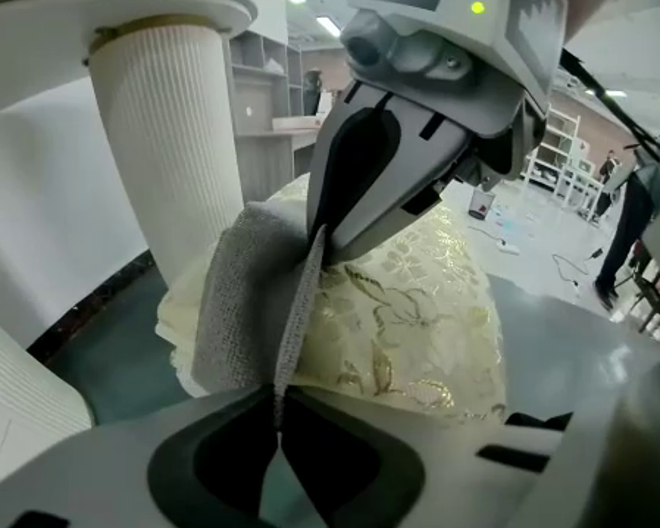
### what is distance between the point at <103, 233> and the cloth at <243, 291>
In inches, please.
33.2 inches

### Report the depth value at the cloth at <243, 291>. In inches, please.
4.7 inches

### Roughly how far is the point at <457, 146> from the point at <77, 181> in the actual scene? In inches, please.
35.3 inches

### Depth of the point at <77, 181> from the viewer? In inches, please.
15.5 inches

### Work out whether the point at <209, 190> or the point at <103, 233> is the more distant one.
the point at <103, 233>

